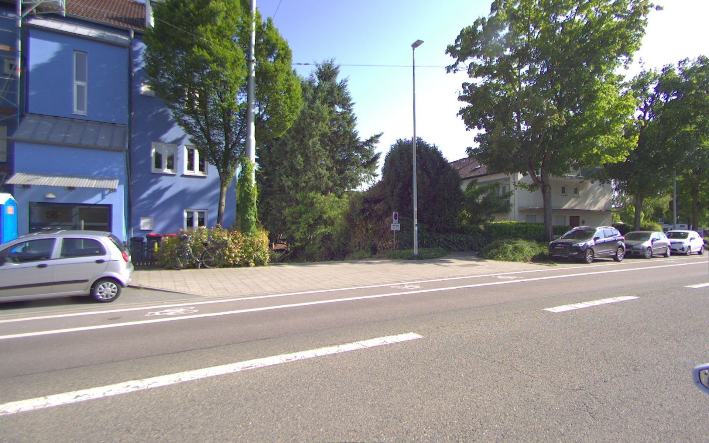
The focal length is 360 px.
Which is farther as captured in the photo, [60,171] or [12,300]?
[60,171]

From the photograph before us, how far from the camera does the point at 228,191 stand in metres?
16.8

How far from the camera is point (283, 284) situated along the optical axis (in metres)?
10.2

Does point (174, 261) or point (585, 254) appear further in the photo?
point (585, 254)

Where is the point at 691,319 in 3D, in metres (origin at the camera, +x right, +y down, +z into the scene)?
(5.18, 1.42, 5.63)

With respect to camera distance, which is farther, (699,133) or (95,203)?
(699,133)

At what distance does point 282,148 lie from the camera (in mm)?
34527

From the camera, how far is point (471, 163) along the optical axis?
39.9 meters

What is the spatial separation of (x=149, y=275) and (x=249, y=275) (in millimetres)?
2754

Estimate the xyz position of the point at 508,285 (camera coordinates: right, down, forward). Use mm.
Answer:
(3787, 1472, 9108)

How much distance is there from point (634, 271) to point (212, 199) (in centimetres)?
1638

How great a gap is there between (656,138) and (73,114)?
3322 centimetres

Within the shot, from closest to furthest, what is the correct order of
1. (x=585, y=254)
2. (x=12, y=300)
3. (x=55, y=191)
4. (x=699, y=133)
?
(x=12, y=300) < (x=55, y=191) < (x=585, y=254) < (x=699, y=133)

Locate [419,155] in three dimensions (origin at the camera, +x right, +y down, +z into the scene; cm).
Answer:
(367, -388, 2152)

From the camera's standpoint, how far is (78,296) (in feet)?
26.9

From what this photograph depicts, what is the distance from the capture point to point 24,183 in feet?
37.4

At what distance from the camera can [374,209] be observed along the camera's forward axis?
2216cm

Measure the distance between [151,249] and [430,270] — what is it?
10036 mm

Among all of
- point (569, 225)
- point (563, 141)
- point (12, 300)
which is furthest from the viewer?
point (569, 225)

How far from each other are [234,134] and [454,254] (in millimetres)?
11523

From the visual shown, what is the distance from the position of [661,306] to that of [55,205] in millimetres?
16324

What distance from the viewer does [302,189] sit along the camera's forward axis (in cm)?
2972

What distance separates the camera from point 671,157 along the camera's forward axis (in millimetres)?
24156
